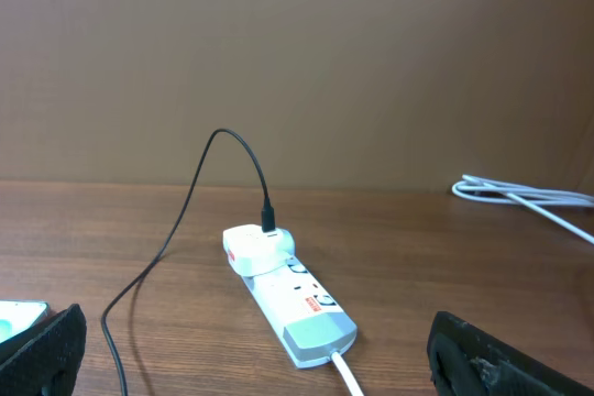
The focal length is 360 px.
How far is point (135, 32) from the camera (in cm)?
55.3
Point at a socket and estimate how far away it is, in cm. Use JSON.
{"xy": [289, 299], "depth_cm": 34.4}
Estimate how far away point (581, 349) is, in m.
0.32
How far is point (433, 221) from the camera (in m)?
0.54
